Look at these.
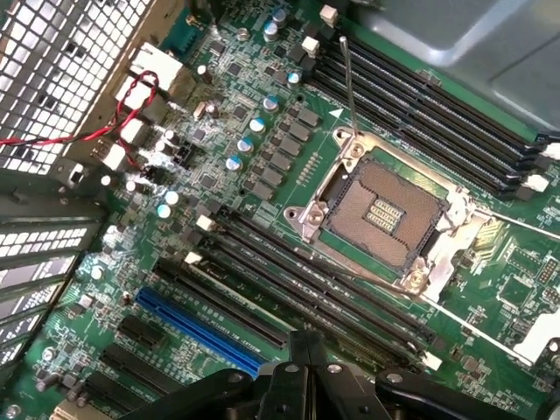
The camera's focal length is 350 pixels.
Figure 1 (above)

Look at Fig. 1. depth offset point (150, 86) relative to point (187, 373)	-0.028m
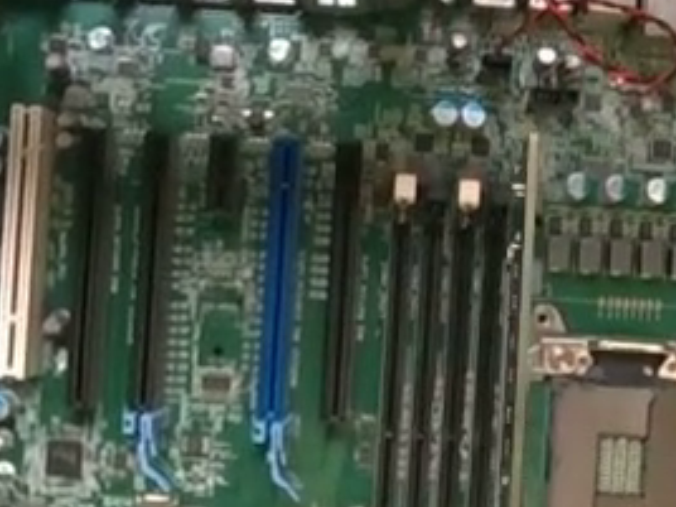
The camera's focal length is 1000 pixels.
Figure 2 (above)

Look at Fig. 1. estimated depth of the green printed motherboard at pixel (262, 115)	0.209m
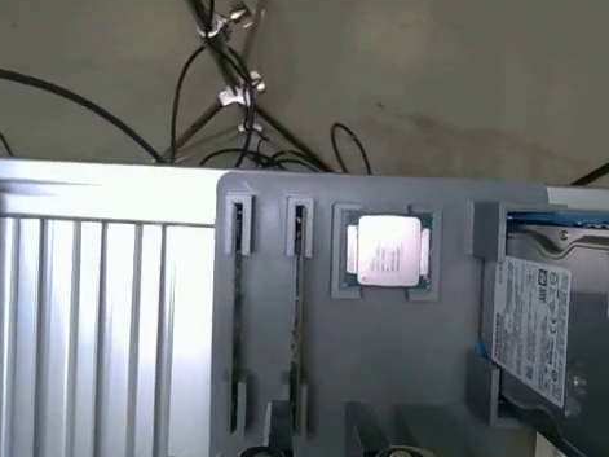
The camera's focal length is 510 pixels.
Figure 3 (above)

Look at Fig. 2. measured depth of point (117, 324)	0.332m
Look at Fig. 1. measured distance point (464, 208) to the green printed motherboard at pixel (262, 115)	0.131m
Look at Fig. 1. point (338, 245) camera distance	0.207m
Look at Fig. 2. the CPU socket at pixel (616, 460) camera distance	0.324m
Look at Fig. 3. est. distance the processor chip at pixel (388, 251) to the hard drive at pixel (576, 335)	0.113m
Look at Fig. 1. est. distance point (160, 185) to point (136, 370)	0.112m
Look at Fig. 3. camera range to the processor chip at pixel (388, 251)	0.308m
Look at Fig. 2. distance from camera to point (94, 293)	0.325m
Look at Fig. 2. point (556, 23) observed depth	0.327m
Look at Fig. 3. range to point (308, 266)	0.319m
